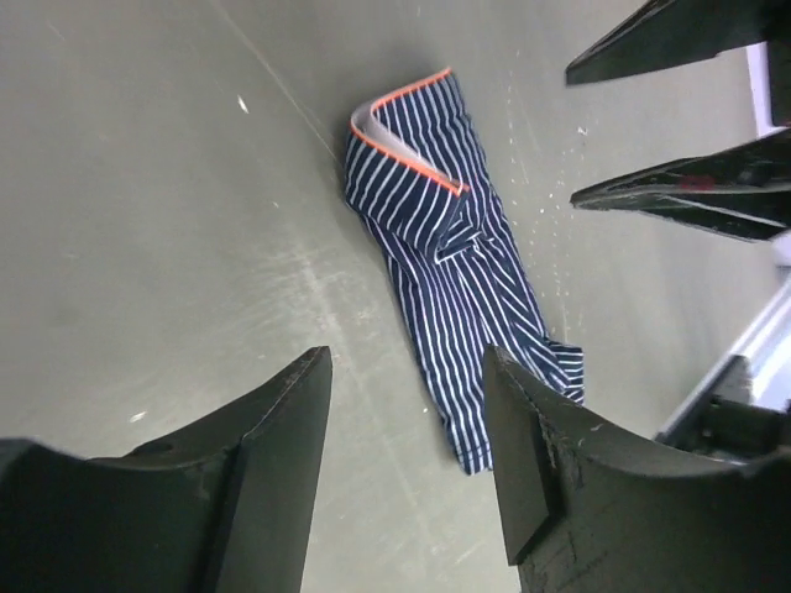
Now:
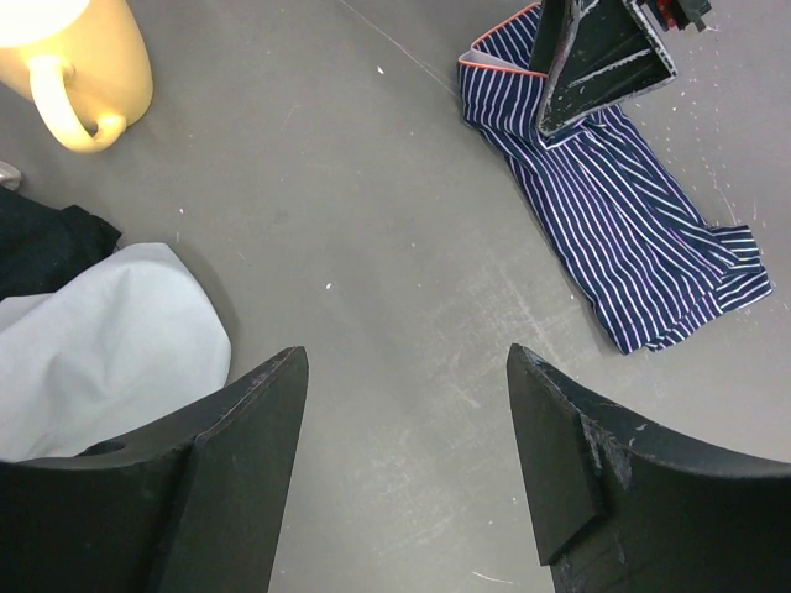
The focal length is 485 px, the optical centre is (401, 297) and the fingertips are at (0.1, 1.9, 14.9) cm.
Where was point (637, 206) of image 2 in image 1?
[500, 322]
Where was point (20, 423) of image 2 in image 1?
out of view
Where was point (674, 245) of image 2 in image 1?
[524, 364]
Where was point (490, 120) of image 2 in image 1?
[379, 217]
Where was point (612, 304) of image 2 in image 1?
[463, 425]
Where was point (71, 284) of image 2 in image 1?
out of view
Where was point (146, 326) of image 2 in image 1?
out of view
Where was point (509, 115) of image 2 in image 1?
[405, 221]
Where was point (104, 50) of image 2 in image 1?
out of view
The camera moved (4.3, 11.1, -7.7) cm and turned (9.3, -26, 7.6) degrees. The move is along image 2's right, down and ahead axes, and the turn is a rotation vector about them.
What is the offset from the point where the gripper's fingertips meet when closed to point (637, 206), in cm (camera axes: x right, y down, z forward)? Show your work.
Match in image 1: (500, 322)
Lens distortion: small
With the camera's turn undone = (500, 322) rotated by (-9.3, 26, -7.6) degrees = (789, 385)
Shift in y = 385 - 206 = 179 px
Pixels from centre = 385 - 297 = 88 px
Depth = (focal length * move down - pixels from centre * move ahead) / shift = (485 * 11.1 - 88 * (-7.7)) / 179 = (5383.5 - (-677.6)) / 179 = 6061.1 / 179 = 33.9 cm
Right of the camera = (x - centre x) * depth / focal length = (637 - 401) * 33.9 / 485 = 16.5 cm
Down from the camera = (y - centre y) * depth / focal length = (206 - 297) * 33.9 / 485 = -6.4 cm
Offset = (right, down, depth) - fingertips = (16.5, -6.4, 33.9) - (0.1, 1.9, 14.9) = (16.4, -8.3, 19.0) cm
Would closing now pinch that exact spot? no
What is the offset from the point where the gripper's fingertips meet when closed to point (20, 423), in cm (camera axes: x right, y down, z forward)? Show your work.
Match in image 1: out of view, so can't triangulate
Estimated depth ≈ 22.0 cm
Right of the camera ≈ -17.6 cm
Down from the camera ≈ 5.8 cm
Offset = (right, down, depth) - fingertips = (-17.6, 5.8, 22.0) - (0.1, 1.9, 14.9) = (-17.7, 3.9, 7.1) cm
Would closing now pinch that exact spot? no
